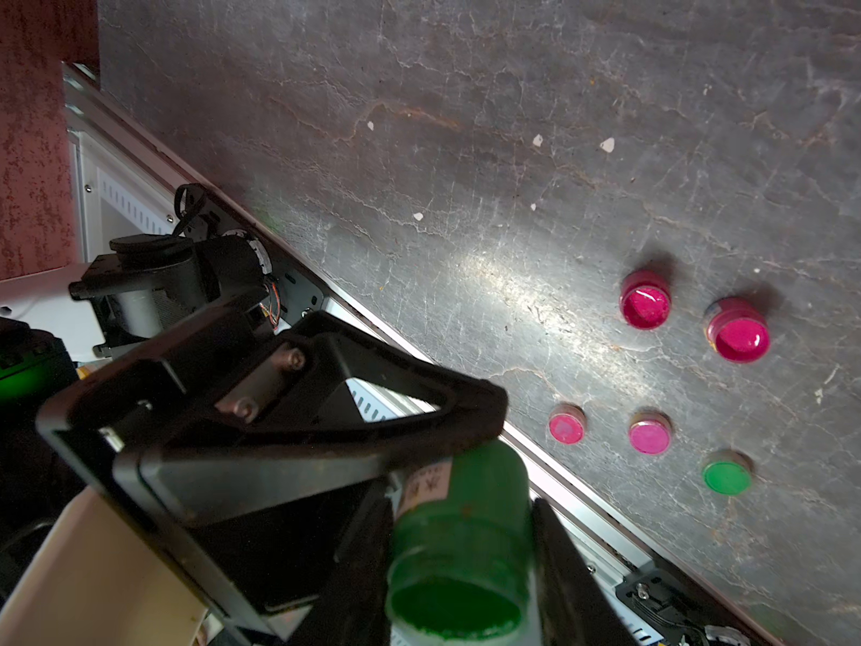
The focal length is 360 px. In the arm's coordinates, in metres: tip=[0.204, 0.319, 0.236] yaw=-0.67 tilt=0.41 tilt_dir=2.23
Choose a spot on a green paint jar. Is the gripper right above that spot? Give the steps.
Green paint jar: at (458, 554)
Spot straight below the gripper: (467, 523)
Offset right in the image ~ 0.005 m (as if seen from straight overhead; perspective puts the point's pixel left of the landing spot)
Offset up in the image ~ 0.014 m (as if seen from straight overhead; perspective puts the point's pixel below the landing spot)
Image right, in the arm's axes = (cos(yaw), sin(yaw)) = (cos(-0.67), sin(-0.67)) = (0.784, -0.621)
Image up, in the arm's axes = (-sin(yaw), cos(yaw)) = (0.621, 0.784)
Move = offset right * image right + offset up * image up = 0.005 * (0.784, -0.621) + 0.014 * (0.621, 0.784) = (0.013, 0.008) m
Target = tip + move = (0.204, 0.319) + (0.013, 0.008) = (0.217, 0.327) m
Distance to move = sqrt(0.013**2 + 0.008**2) = 0.015 m
Lined up (within 0.02 m)? 0.015 < 0.02, so yes
